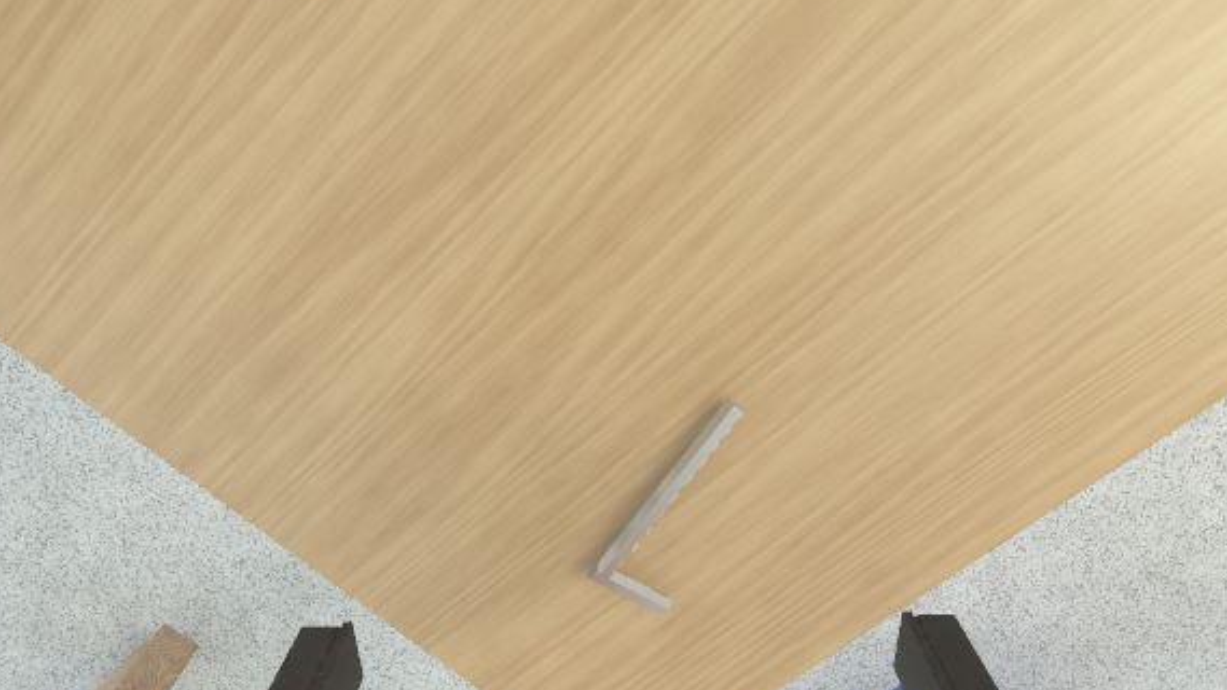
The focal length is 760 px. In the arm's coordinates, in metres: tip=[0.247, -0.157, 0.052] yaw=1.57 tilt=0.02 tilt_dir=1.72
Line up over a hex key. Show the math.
Hex key: at (656, 509)
Spot straight below the gripper: (618, 486)
Error right in the picture ≈ 0.009 m
Error up in the picture ≈ -0.004 m
Picture right, in the arm's axes = (cos(yaw), sin(yaw)) = (cos(1.57), sin(1.57)) = (0.001, 1.000)
Picture up, in the arm's axes = (-sin(yaw), cos(yaw)) = (-1.000, 0.001)
Move = error right × picture right + error up × picture up = 0.009 × (0.001, 1.000) + (-0.004) × (-1.000, 0.001) = (0.004, 0.009) m
New position = tip + move = (0.247, -0.157) + (0.004, 0.009) = (0.251, -0.148) m
Distance to move = √(0.004² + 0.009²) = 0.010 m
Lined up already (within 0.02 m)? 0.010 < 0.02, so yes
